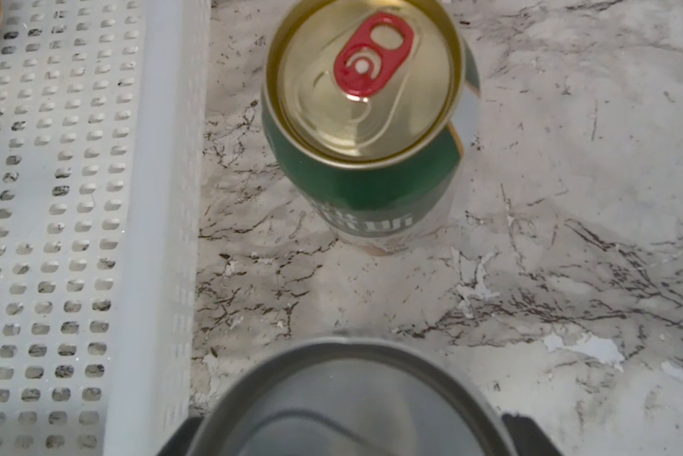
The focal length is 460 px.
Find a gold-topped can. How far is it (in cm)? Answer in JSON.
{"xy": [372, 81], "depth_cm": 12.3}
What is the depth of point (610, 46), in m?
0.237
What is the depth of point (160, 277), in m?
0.124
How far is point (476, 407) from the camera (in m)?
0.069
